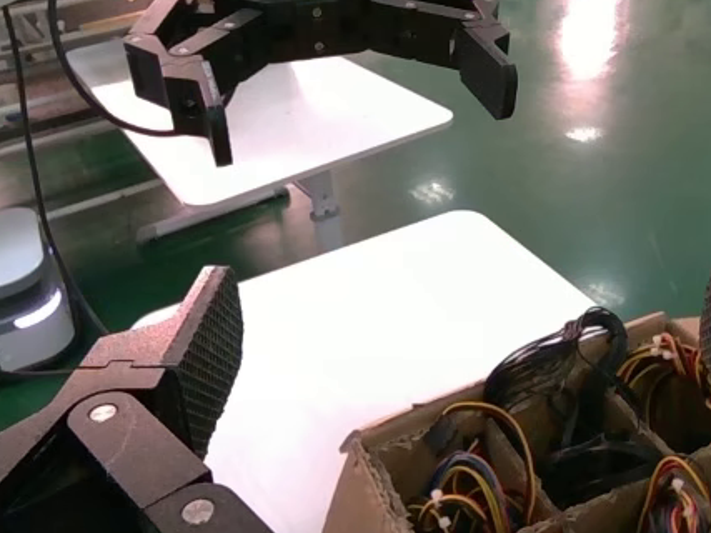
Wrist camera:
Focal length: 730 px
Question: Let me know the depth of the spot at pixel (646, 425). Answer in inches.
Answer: The spot at pixel (646, 425) sits about 18.9 inches away.

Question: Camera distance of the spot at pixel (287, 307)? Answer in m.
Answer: 1.005 metres or so.

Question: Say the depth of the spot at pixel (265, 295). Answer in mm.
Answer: Roughly 1034 millimetres.

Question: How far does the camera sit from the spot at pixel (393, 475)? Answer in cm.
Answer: The depth is 47.6 centimetres.

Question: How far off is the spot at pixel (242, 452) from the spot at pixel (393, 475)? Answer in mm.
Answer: I'd say 359 millimetres.

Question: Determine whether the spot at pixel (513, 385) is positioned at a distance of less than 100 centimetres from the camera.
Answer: Yes.

